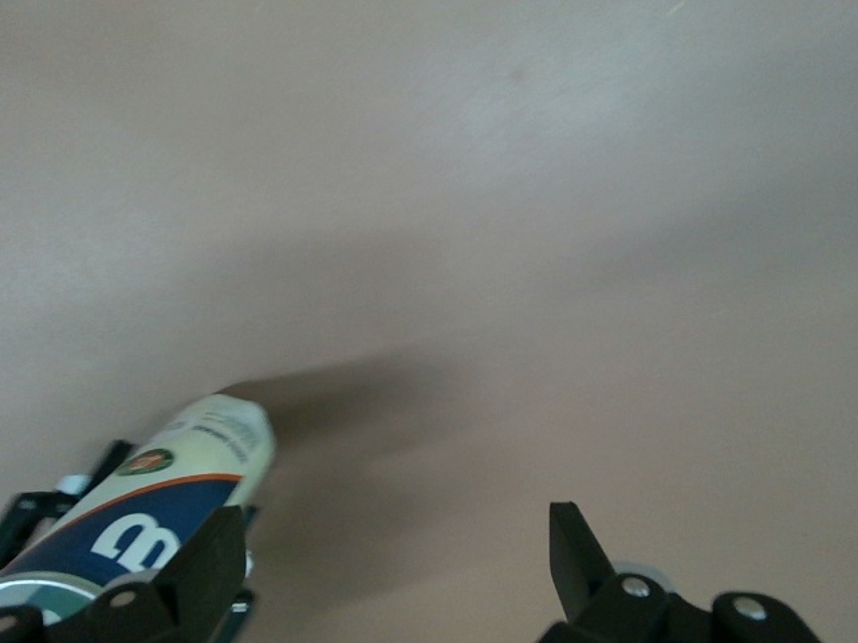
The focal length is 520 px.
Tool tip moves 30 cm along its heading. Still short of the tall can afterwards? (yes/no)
No.

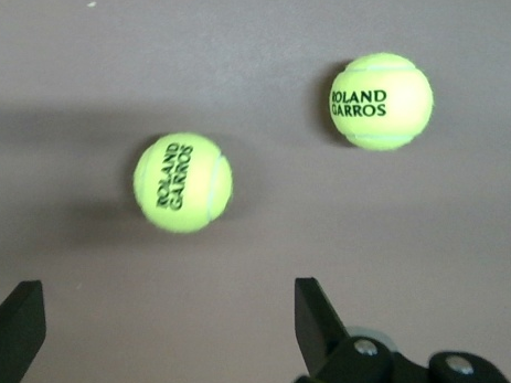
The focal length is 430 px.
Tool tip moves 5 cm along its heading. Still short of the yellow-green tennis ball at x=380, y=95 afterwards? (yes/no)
Yes.

